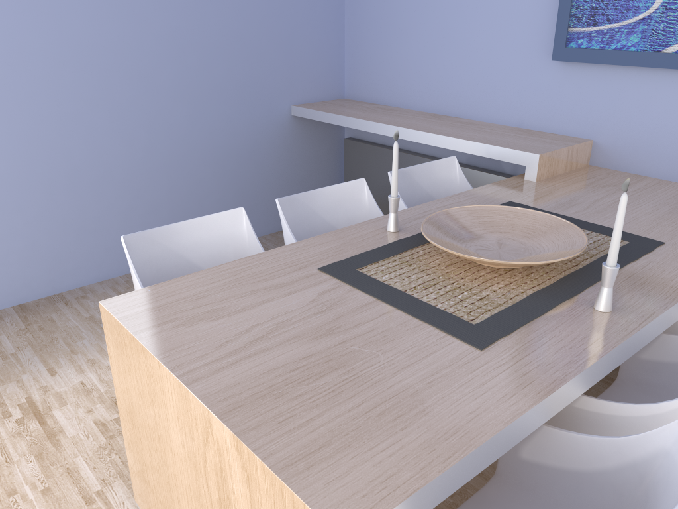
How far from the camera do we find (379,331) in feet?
4.62

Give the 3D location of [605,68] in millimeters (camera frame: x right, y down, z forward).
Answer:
(1221, -851, 2690)

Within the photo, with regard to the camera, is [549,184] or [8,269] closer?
[549,184]

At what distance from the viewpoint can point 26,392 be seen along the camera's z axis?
7.82 ft

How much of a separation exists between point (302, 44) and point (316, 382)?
3.00 meters

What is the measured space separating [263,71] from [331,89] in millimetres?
560

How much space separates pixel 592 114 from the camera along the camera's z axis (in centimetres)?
279

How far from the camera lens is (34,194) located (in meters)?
2.97

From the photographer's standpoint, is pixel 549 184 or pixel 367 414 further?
pixel 549 184

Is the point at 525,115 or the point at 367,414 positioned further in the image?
the point at 525,115

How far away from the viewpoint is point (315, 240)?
196cm

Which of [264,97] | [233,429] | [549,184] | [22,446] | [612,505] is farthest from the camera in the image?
[264,97]

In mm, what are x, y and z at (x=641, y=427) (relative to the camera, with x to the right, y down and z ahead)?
(655, 375, 1273)

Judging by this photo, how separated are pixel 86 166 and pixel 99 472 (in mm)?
1729

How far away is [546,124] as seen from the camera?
2985 mm

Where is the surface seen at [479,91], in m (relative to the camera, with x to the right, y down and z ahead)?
(0.78, -0.90, 3.24)

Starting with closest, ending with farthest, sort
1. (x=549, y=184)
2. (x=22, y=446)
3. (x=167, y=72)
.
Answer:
(x=22, y=446), (x=549, y=184), (x=167, y=72)

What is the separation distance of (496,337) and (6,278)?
2639mm

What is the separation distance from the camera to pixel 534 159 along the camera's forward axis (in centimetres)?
257

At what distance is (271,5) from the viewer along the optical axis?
3.52 m

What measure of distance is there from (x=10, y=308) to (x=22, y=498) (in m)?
1.45

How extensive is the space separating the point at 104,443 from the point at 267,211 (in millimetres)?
2121

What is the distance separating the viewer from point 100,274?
131 inches
